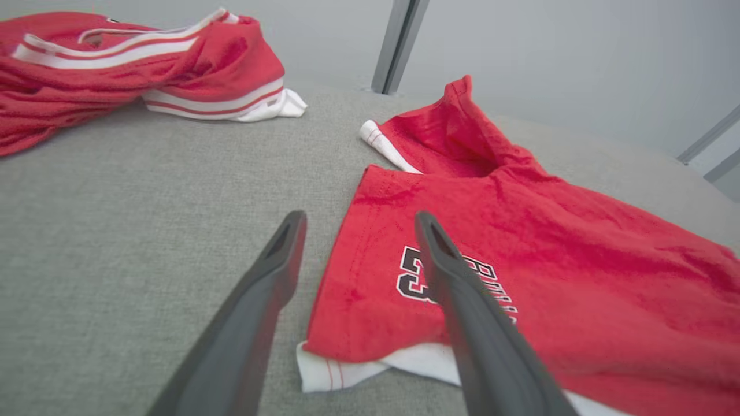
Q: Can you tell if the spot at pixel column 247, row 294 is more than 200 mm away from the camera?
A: No.
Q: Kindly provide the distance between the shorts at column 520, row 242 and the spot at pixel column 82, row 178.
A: Roughly 282 mm.
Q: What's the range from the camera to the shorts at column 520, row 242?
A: It's roughly 189 mm from the lens.
